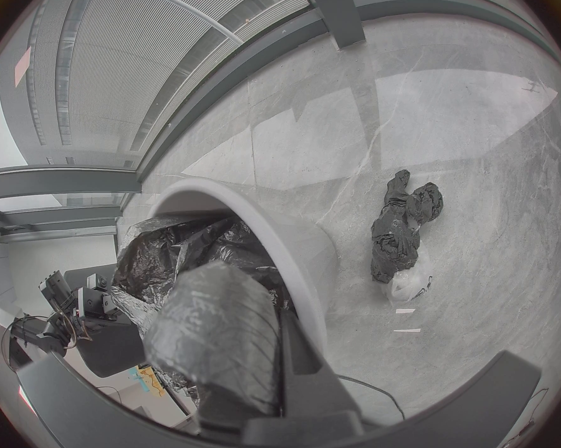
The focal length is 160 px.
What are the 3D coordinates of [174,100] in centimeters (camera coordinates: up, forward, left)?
(48.5, 46.4, 40.9)

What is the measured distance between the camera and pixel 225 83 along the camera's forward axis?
39.0 centimetres

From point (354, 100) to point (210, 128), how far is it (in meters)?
0.448

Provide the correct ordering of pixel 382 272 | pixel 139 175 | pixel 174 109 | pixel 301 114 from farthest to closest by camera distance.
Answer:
pixel 139 175 > pixel 174 109 > pixel 301 114 > pixel 382 272

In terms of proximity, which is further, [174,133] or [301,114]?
[174,133]

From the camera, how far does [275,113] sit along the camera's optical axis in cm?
33.9

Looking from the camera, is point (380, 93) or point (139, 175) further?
point (139, 175)

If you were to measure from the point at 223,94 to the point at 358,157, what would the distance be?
0.482 metres

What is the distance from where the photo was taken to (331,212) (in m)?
0.293

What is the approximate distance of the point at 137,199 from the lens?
110.1cm

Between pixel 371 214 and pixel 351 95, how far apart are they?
229 mm

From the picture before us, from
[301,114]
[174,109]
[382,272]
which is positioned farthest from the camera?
[174,109]

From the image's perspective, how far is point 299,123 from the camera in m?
0.310

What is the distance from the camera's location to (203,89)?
42.6 centimetres

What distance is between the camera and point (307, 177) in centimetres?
31.2

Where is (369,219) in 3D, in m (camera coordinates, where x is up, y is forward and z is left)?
(0.008, 0.257, -0.152)

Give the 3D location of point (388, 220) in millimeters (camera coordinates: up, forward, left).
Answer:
(5, 183, -136)

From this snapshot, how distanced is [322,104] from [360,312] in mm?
412

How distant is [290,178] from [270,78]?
287 mm

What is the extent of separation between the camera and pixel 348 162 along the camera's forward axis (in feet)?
0.876

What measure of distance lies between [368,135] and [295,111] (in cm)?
16.6

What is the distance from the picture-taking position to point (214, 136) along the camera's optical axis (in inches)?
18.23
